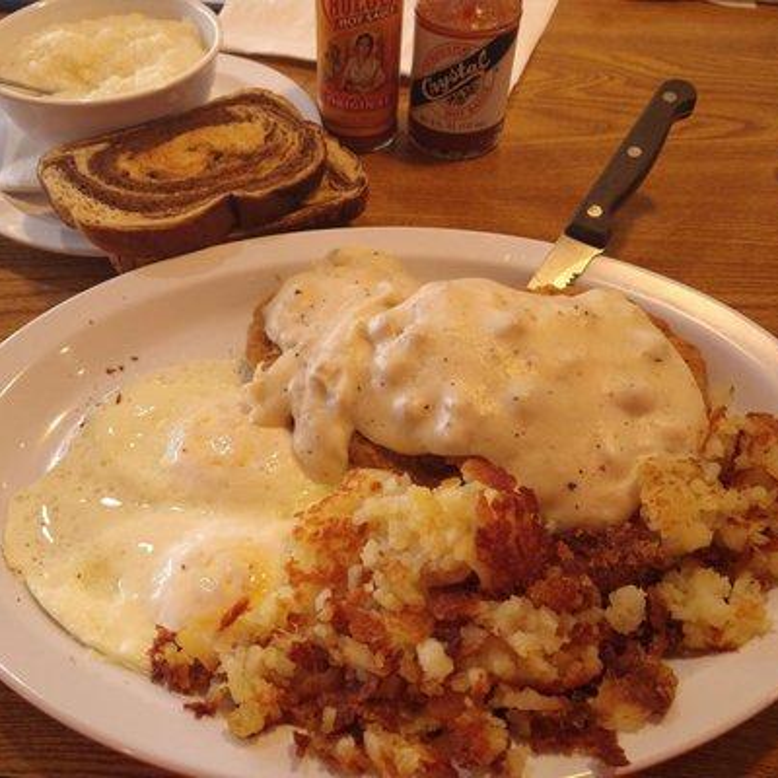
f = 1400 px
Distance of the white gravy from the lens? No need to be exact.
Around 47 cm.
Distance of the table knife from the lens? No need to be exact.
Around 57 cm.
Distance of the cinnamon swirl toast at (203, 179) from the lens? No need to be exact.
Around 59 cm.
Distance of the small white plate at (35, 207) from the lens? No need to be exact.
Around 61 cm.
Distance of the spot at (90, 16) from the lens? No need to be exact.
Around 65 cm.
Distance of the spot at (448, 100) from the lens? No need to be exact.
Around 62 cm.
